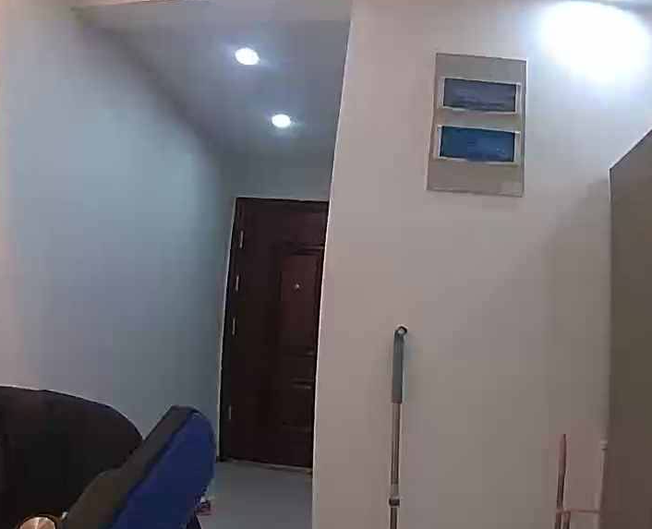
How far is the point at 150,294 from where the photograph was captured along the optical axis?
3.288 m

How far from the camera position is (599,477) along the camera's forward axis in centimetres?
157.9

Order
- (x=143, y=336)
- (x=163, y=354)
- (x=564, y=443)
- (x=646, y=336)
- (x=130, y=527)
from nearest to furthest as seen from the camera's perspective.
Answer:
(x=130, y=527)
(x=646, y=336)
(x=564, y=443)
(x=143, y=336)
(x=163, y=354)

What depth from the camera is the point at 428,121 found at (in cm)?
185.4

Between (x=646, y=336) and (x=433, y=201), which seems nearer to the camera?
(x=646, y=336)

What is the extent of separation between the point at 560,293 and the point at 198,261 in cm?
289.9

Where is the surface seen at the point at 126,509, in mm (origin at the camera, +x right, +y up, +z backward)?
(-33, -38, -81)

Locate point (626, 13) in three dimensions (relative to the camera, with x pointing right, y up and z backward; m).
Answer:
(1.114, 0.979, -1.801)

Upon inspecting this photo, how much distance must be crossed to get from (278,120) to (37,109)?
1838mm

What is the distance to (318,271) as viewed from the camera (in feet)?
14.741

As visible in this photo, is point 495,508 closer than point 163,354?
Yes

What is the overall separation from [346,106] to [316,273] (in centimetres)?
265.6

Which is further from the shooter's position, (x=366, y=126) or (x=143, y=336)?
(x=143, y=336)

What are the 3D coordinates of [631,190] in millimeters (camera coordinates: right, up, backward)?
(891, 218, -1489)

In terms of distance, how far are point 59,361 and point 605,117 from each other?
8.046 ft

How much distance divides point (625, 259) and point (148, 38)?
2388mm

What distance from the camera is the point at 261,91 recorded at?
10.521ft

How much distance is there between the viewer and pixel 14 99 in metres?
1.897

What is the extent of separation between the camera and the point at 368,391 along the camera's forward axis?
5.760 ft

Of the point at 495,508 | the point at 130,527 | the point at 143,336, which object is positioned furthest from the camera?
the point at 143,336

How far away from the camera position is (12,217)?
6.517 feet

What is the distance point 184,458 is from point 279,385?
4.431 metres

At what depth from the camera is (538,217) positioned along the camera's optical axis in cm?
174.8
